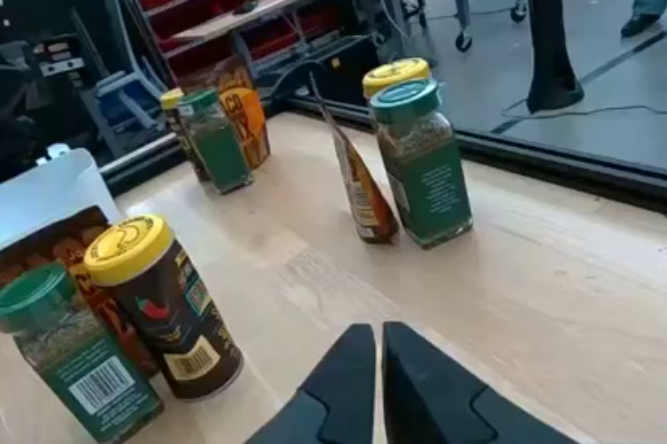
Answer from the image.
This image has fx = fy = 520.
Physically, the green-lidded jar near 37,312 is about 11.1 cm in length.
